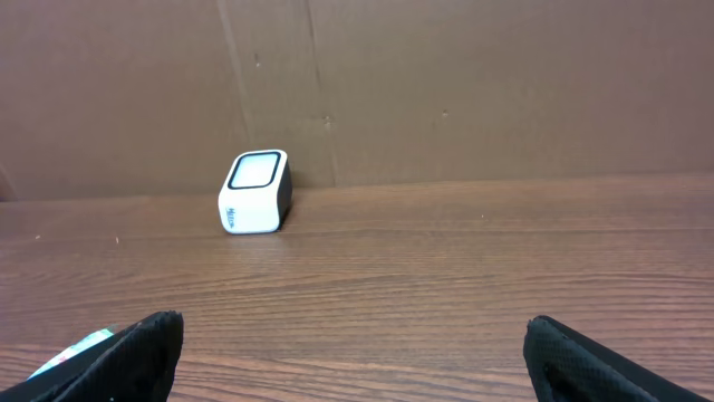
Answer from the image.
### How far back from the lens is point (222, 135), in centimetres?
66.2

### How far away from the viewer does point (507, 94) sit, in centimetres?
55.1

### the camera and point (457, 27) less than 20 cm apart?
no

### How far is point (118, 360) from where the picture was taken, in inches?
2.8

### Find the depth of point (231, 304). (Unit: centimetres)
39.7

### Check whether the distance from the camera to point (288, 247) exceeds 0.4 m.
yes

